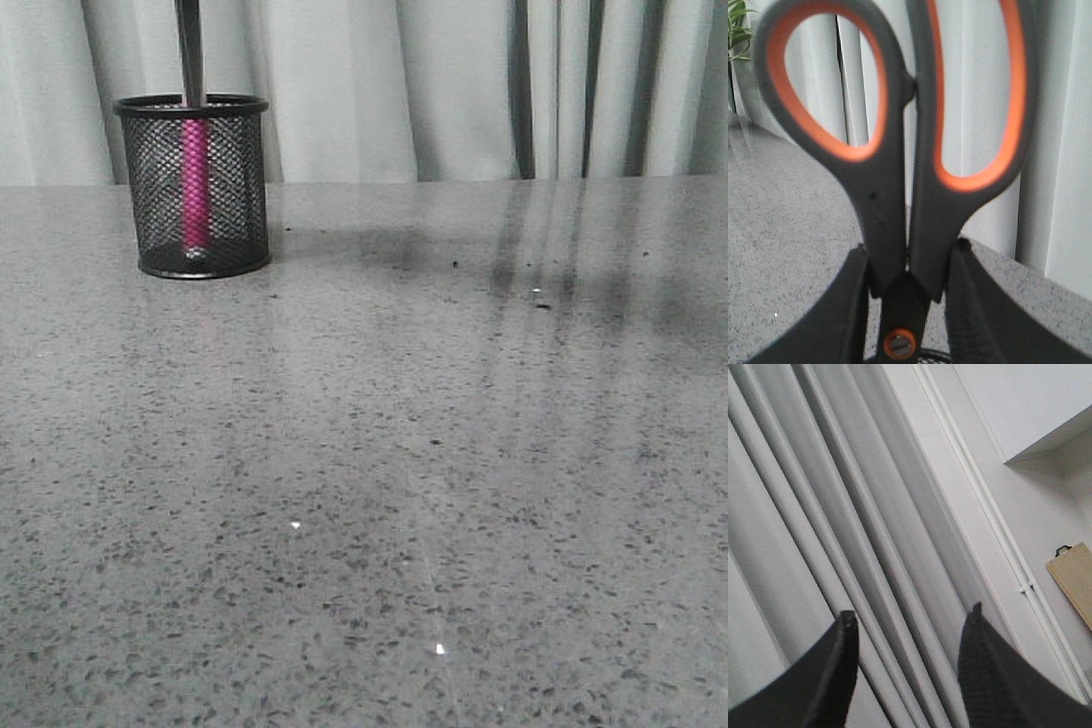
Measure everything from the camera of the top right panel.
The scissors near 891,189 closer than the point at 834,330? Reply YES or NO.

NO

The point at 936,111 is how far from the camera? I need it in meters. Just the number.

0.087

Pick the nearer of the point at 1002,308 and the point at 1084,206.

point at 1002,308

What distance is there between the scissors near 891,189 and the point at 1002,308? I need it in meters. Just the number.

0.037

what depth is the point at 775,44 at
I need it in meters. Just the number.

0.083

